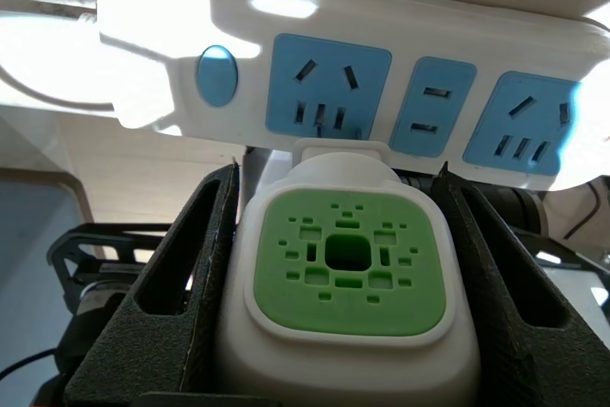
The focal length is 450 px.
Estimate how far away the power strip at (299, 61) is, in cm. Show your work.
Real span ≈ 15.9 cm
Endpoints: (101, 31), (594, 108)
Apparent span = √((594 - 101)² + (108 - 31)²) = 499 px
Distance from the camera = focal length · real span / apparent span = 450 · 15.9 / 499 = 14.3 cm
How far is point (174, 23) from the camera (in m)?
0.138
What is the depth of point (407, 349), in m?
0.071
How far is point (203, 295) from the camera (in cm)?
7.7
